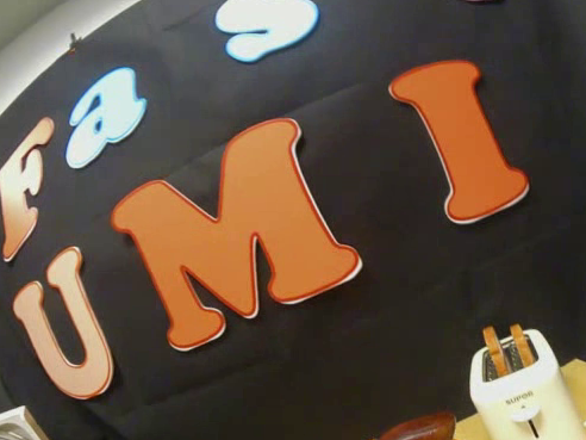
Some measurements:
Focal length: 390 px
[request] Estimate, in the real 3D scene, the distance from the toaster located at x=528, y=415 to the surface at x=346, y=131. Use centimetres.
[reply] 52.4 centimetres.
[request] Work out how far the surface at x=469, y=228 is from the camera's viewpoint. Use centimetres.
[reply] 54.7 centimetres.
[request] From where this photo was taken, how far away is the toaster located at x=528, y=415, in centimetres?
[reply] 30.9 centimetres.
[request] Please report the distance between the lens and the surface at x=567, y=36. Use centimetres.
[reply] 53.1 centimetres.
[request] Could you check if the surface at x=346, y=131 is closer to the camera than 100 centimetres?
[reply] Yes.
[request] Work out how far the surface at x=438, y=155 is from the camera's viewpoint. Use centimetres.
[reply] 56.4 centimetres.
